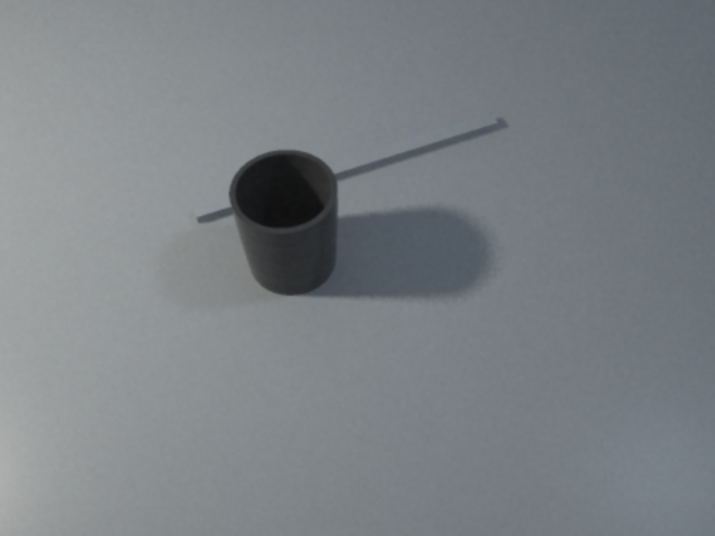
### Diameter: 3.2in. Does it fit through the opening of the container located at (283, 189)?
Nope

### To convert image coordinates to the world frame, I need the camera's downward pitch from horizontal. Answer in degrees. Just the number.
57

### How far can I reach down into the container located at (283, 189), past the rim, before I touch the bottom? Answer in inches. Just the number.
2.4

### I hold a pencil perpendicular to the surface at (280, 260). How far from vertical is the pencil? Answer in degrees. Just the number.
88

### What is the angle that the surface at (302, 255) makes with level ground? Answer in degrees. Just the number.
89

